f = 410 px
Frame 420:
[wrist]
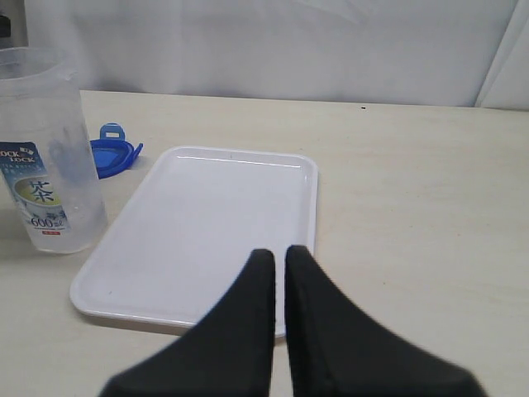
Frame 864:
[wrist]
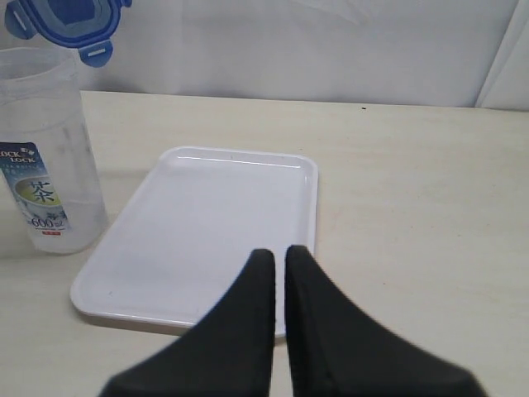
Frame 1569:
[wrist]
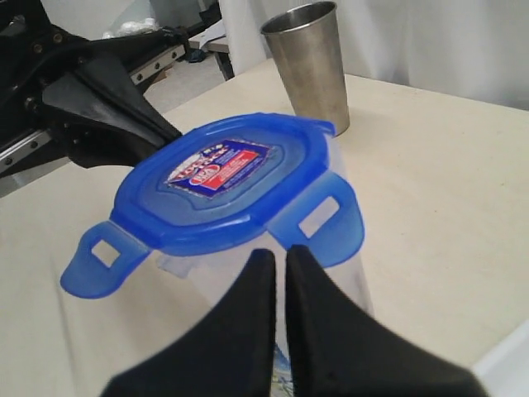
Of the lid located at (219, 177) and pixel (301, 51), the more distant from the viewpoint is pixel (301, 51).
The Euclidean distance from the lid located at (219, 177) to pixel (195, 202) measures 15 millimeters.
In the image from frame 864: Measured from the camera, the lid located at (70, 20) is 296 millimeters away.
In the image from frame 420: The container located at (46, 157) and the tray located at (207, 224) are 162 millimeters apart.
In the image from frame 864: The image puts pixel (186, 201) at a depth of 454 millimeters.
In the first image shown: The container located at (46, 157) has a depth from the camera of 325 millimeters.
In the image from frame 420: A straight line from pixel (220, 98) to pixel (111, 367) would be 507 millimeters long.
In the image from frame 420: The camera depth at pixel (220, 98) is 714 millimeters.
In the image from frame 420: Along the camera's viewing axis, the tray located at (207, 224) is 422 millimeters out.
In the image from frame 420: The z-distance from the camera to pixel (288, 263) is 102 millimeters.
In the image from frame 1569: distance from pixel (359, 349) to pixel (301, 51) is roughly 433 millimeters
